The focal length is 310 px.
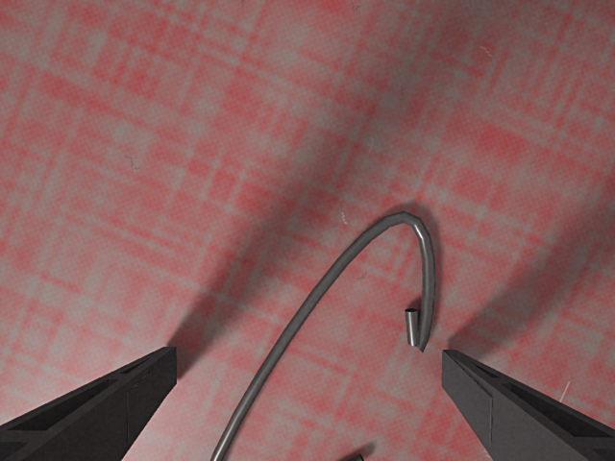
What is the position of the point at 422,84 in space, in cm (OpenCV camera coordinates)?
(4.5, -5.7, 12.3)

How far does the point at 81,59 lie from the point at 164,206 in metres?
0.065

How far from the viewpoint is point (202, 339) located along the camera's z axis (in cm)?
12.5

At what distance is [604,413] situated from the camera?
128 millimetres

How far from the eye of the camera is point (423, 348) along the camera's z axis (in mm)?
121

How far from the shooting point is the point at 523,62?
123 mm

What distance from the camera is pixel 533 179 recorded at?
124 millimetres

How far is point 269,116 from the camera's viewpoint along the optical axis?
0.122 meters

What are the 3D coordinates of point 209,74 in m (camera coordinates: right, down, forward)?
(-0.038, -0.061, 0.122)

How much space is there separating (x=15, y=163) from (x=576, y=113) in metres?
0.221

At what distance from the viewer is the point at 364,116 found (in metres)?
0.123

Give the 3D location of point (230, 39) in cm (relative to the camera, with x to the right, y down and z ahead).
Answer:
(-3.0, -7.4, 12.1)

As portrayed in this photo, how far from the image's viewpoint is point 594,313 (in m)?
0.126

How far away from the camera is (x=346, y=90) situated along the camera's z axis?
0.122m
